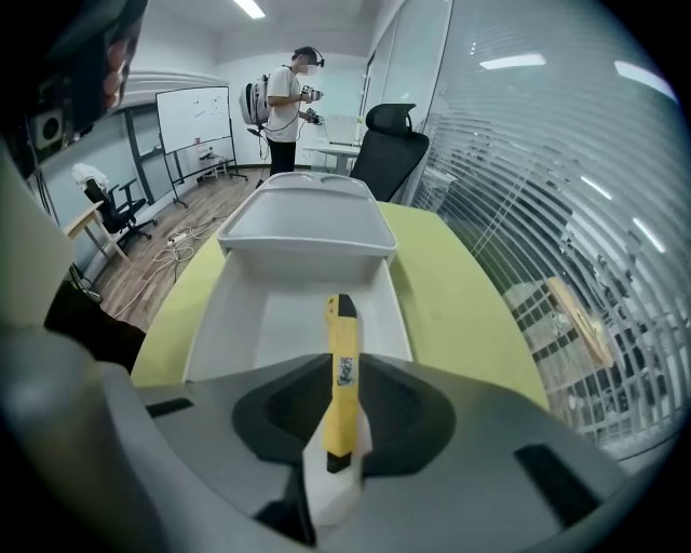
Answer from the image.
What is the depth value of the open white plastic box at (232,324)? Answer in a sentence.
The distance between the lens and the open white plastic box at (232,324) is 13.4 cm.
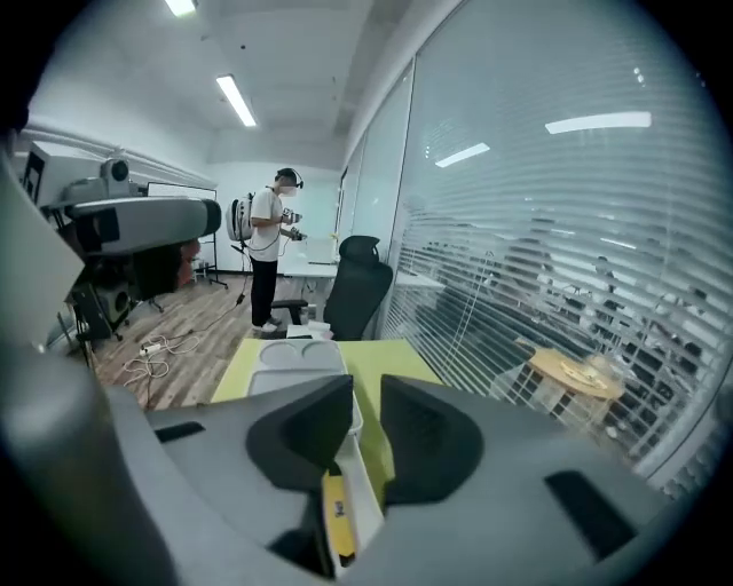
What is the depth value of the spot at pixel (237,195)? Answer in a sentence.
The distance between the lens and the spot at pixel (237,195) is 274.6 cm.
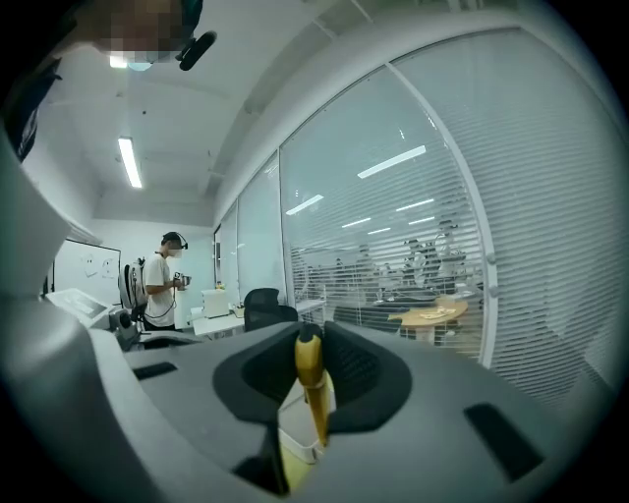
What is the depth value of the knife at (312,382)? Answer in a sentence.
The distance between the lens and the knife at (312,382) is 7.7 cm.
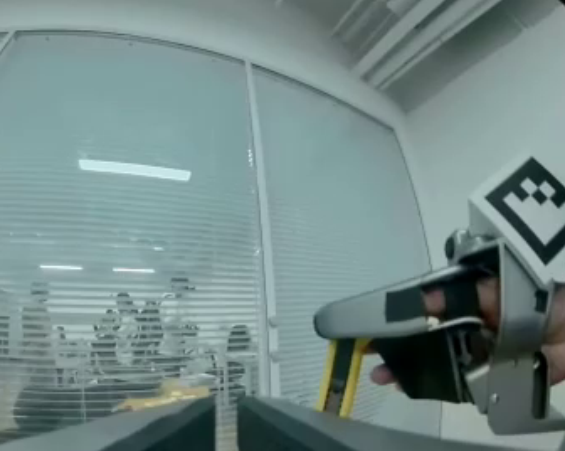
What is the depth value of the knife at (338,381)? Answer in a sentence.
The distance between the lens and the knife at (338,381) is 16.7 cm.
